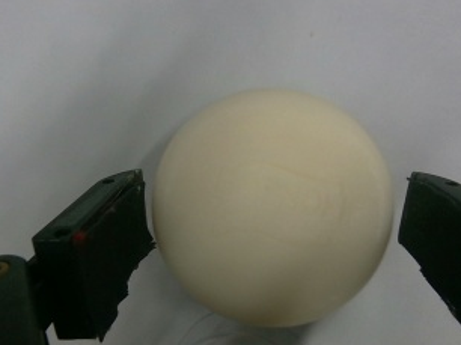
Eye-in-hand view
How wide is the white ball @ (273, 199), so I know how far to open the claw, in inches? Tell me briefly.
The width of the white ball @ (273, 199) is 2.2 inches.
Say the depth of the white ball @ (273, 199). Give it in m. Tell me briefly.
In this image, the depth of the white ball @ (273, 199) is roughly 0.081 meters.
